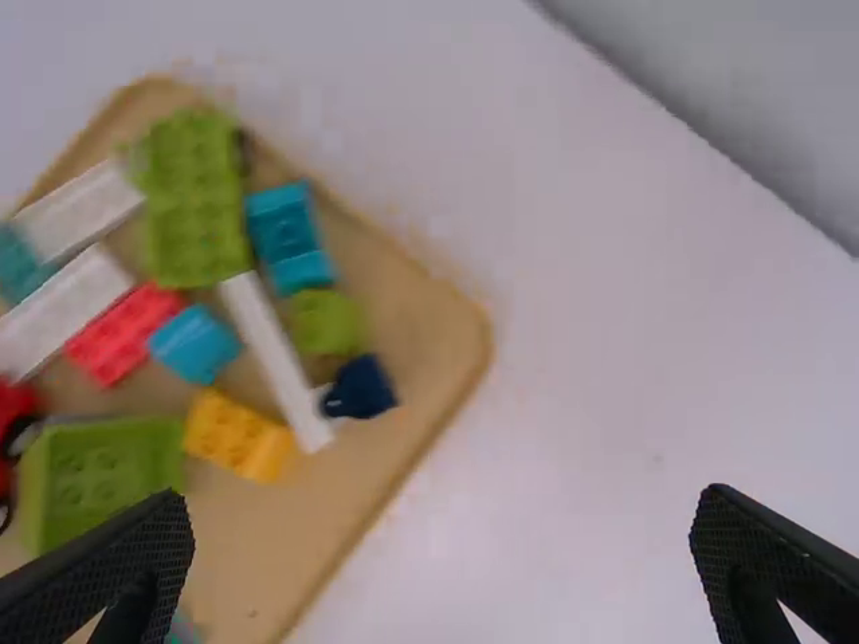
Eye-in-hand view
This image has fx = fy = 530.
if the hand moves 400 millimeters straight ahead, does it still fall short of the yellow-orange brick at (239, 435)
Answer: no
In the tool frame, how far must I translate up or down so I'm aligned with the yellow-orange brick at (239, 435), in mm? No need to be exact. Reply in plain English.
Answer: The gripper should go 103 millimeters down.
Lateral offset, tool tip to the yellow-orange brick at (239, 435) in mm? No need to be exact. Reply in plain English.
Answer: That's 109 millimeters left.
